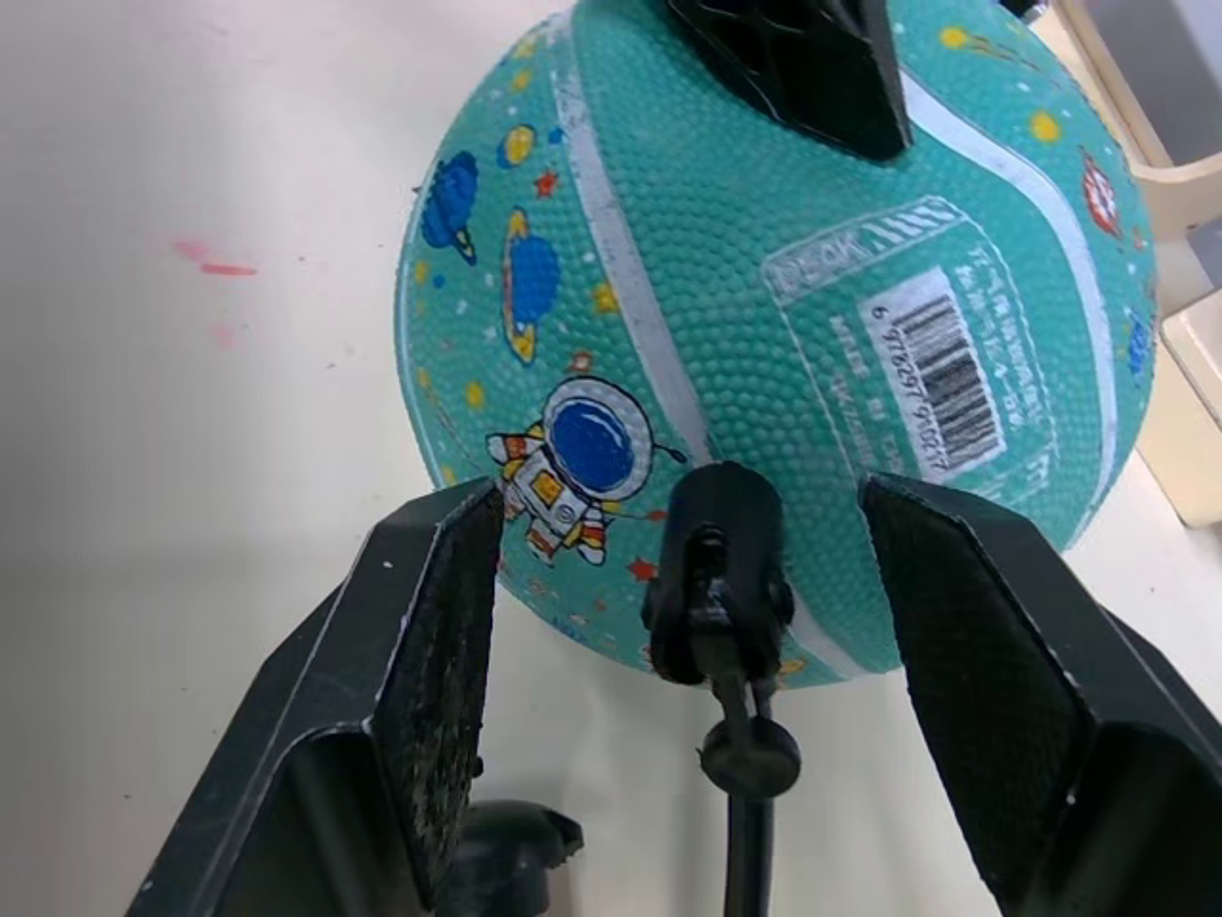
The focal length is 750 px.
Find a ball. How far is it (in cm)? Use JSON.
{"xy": [655, 285], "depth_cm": 11.0}
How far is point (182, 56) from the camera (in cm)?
25.3
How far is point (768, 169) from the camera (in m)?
0.11
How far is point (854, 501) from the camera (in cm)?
11.0
